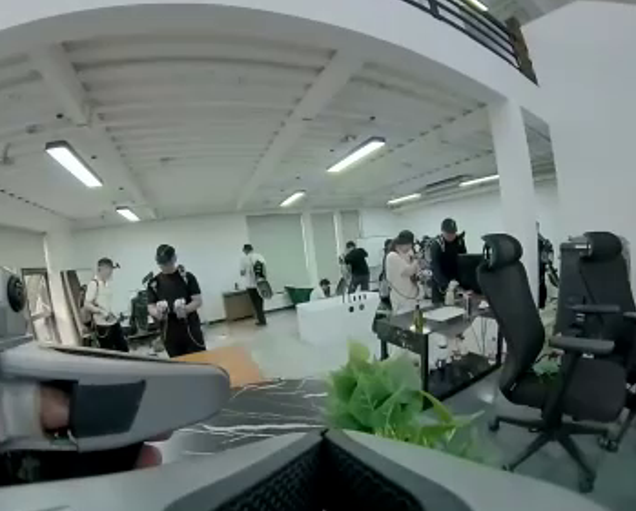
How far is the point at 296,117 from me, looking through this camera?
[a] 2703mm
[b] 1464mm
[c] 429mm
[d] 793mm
a
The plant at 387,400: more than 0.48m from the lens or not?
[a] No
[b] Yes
a
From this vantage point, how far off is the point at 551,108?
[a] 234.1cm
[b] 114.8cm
a
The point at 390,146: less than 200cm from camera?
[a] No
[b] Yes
a
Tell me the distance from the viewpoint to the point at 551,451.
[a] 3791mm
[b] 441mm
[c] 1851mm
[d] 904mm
d
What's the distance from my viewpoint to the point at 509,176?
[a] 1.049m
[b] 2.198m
b
